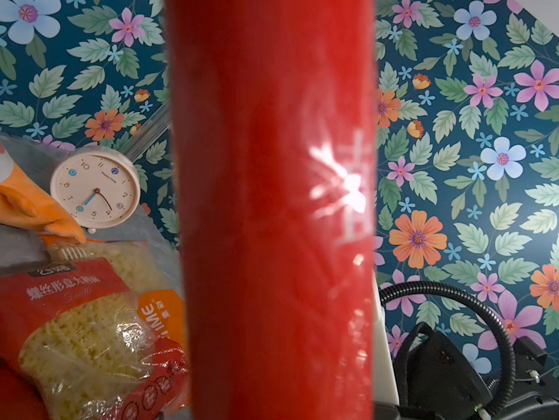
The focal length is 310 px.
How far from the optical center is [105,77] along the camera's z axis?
1.997ft

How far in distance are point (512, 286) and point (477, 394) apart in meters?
0.536

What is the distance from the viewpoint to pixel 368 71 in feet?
0.202

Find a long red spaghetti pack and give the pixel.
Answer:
[272,166]

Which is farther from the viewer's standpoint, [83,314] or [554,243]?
[554,243]

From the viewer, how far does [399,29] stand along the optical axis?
699 mm

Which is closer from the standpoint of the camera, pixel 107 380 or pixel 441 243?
pixel 107 380

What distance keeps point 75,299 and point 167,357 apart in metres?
0.120

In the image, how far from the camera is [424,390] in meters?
0.230

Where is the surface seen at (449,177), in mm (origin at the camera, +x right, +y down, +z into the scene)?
(376, -66, 665)

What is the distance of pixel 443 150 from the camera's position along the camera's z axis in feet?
2.196

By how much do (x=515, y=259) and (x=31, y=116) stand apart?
990 millimetres

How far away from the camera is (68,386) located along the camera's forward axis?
0.888ft

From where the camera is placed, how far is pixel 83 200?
1.629 ft

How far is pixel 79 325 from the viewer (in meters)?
0.311

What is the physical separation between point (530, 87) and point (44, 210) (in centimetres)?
91.1

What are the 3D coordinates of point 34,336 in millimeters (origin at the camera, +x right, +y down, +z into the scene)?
(-216, 104, 274)

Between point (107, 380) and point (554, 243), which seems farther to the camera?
point (554, 243)
